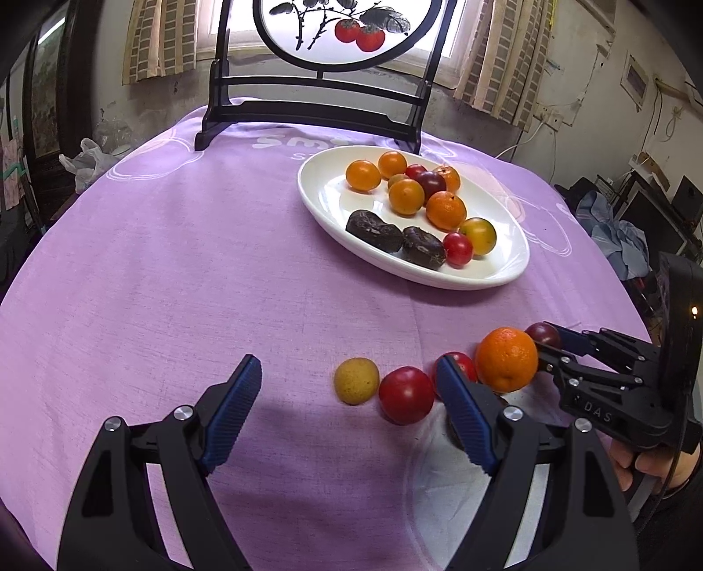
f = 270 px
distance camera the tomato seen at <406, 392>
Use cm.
13 cm.
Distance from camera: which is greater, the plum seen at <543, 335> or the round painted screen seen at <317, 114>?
The round painted screen.
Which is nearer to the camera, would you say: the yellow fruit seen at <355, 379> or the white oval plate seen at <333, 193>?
The yellow fruit.
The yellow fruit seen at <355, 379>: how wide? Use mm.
25 mm.
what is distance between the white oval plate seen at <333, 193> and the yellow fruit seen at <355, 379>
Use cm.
20 cm.
